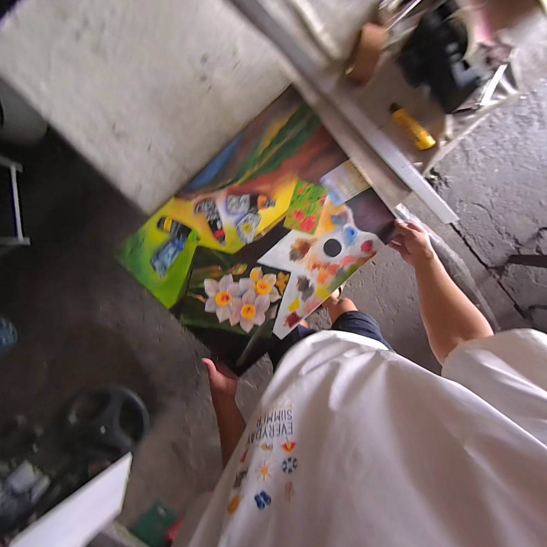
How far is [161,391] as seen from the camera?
4.666 feet

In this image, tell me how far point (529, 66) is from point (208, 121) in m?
0.828

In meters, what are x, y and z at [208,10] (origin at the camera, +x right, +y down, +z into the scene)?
(-0.149, -0.602, 0.531)

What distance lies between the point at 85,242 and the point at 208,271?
3.864ft

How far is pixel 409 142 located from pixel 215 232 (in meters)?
0.552

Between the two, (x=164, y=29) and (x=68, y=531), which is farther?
(x=68, y=531)

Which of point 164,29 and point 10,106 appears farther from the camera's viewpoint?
point 10,106

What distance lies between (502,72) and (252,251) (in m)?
0.757

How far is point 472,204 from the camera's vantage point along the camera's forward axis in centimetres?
142.7

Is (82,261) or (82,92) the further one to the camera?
(82,261)

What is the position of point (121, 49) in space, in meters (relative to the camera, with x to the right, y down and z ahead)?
(-0.345, -0.509, 0.526)

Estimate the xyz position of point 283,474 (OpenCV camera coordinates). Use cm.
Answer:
(1.1, 21.8, 25.2)

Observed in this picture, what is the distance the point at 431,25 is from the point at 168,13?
22.88 inches

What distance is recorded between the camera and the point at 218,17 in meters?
0.535

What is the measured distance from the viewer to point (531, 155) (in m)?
1.425

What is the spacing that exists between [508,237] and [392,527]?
1984 mm

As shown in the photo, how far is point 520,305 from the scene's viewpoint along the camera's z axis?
1546mm

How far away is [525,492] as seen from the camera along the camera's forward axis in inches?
6.10

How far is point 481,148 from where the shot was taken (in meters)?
1.389

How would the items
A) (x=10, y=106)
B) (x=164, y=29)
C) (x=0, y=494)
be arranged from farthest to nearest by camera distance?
(x=0, y=494) → (x=10, y=106) → (x=164, y=29)

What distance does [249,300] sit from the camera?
0.614 metres

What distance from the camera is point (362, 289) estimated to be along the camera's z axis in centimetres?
144.9

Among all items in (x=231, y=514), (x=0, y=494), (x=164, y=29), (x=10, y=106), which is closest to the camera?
(x=231, y=514)
